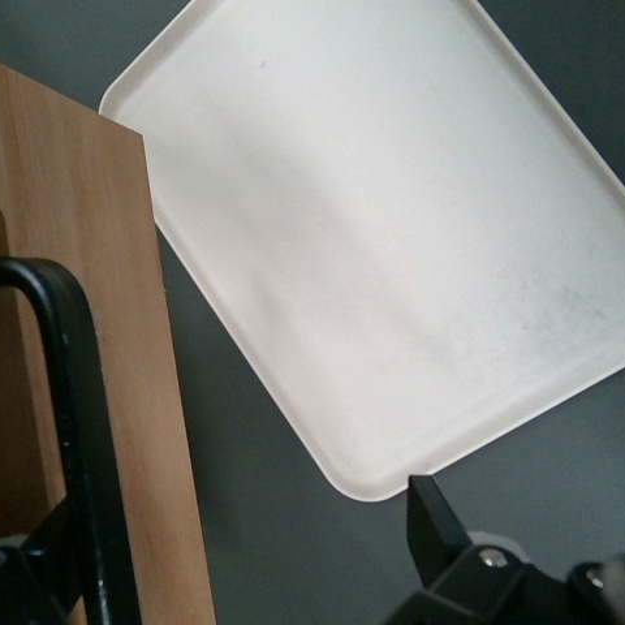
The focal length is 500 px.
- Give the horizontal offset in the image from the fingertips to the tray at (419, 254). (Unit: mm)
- Roughly 101 mm right.
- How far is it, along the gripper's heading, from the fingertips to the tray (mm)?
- It's 203 mm.
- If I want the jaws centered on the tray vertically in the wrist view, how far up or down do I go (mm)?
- Move 68 mm up.
